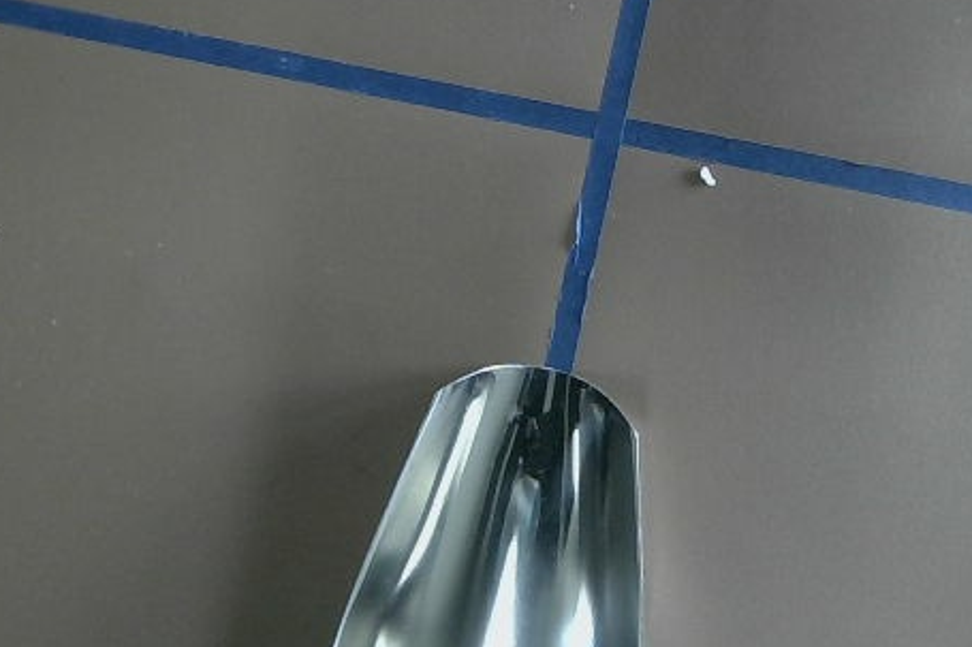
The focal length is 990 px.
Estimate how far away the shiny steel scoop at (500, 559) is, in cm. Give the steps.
True size ≈ 9.1 cm
Opposite edges: (366, 559), (639, 559)
Size in pixels = 639 − 366 = 273 px
Distance from the camera = focal length × true size ÷ size in pixels = 990 × 9.1 ÷ 273 = 33.0 cm
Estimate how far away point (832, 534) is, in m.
0.347
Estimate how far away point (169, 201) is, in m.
0.364
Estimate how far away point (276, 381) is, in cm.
35.8
